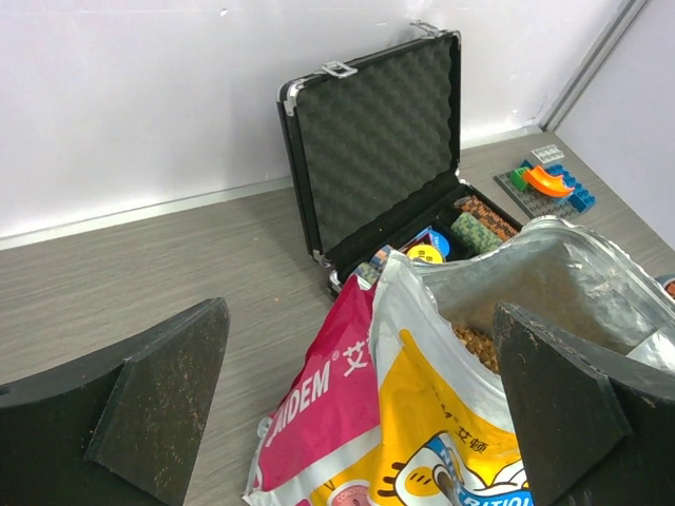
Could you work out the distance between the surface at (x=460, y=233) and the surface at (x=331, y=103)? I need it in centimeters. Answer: They're about 26.9 centimeters apart.
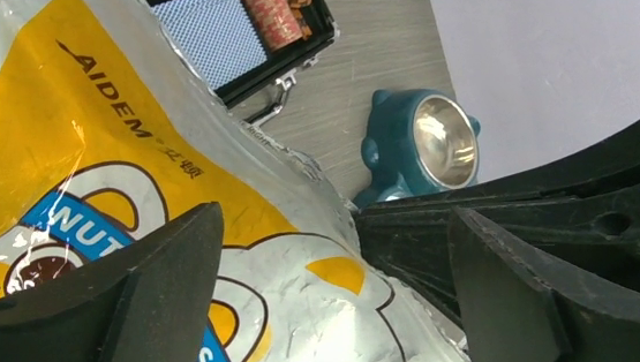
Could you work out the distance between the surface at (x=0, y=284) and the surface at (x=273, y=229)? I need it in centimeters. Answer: They're about 9.3 centimeters apart.
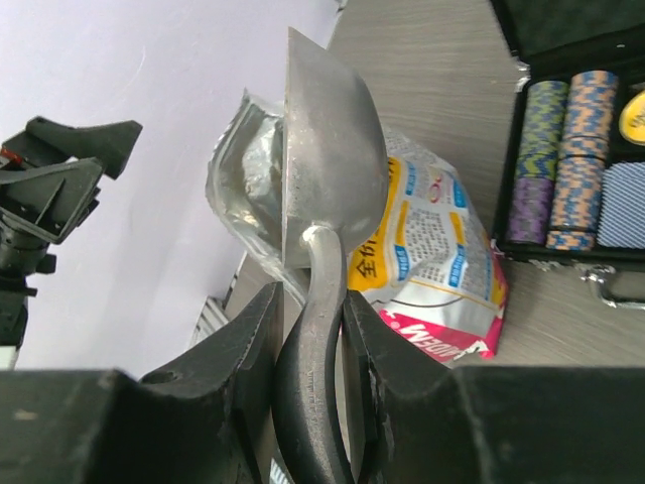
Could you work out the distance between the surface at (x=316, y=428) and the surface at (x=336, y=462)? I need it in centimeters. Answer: They're about 0.8 centimeters apart.
